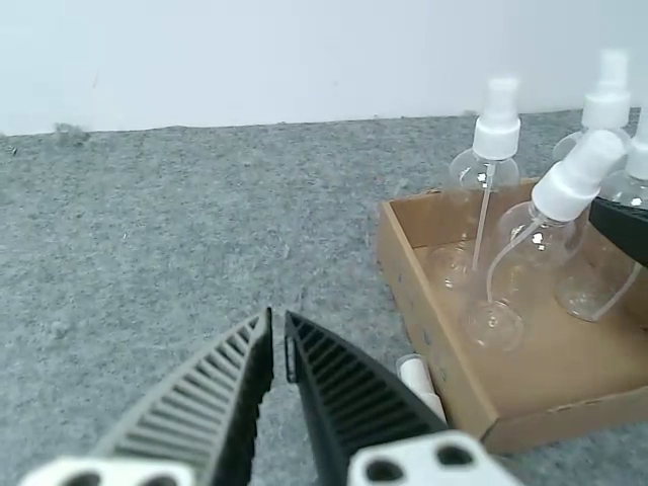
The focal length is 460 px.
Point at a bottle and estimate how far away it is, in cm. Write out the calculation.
Pixel: (534, 238)
Edges: (504, 213), (572, 254)
Apparent size = √((572 - 504)² + (254 - 213)²) = 79 px
Real size ≈ 3.9 cm
Depth = focal length · real size / apparent size = 460 · 3.9 / 79 = 22.7 cm
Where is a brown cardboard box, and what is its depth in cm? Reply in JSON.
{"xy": [574, 380], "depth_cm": 27.4}
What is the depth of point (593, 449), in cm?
24.5
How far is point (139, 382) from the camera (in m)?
0.273
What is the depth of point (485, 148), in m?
0.248
